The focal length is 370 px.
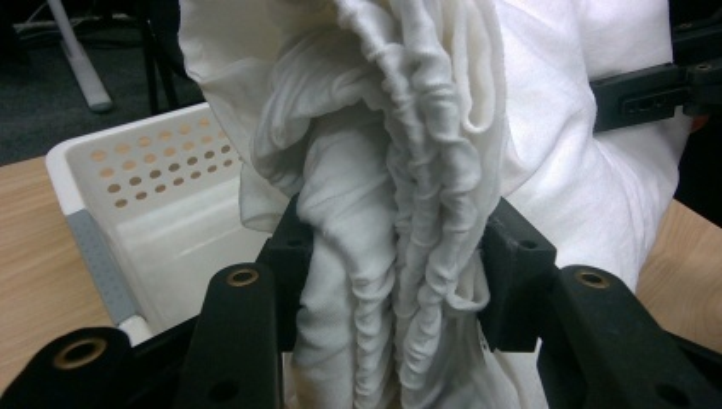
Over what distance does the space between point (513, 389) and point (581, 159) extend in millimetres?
95

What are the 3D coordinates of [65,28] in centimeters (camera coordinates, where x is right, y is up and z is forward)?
(-103.6, 62.0, 129.1)

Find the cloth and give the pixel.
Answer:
(399, 213)

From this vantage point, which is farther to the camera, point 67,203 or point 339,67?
point 67,203

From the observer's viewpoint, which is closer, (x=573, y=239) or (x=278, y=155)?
(x=278, y=155)

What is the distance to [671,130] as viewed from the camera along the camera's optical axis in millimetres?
169

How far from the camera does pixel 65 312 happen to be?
244 millimetres

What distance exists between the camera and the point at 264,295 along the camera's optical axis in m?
0.07

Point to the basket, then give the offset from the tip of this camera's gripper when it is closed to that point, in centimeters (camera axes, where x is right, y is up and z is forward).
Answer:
[137, 171], offset (-17.7, 3.1, 16.2)

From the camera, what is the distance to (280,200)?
4.38 inches

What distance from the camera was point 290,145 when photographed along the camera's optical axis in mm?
91

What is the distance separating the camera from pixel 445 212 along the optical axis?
0.07 m

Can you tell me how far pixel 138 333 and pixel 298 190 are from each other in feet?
0.40

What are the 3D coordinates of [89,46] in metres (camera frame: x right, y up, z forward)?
(-1.105, 0.643, 1.496)

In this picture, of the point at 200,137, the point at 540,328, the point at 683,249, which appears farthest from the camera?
the point at 683,249

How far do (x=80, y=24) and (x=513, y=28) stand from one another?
6.394ft

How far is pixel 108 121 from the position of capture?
1231 mm

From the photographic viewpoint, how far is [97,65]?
143.1cm
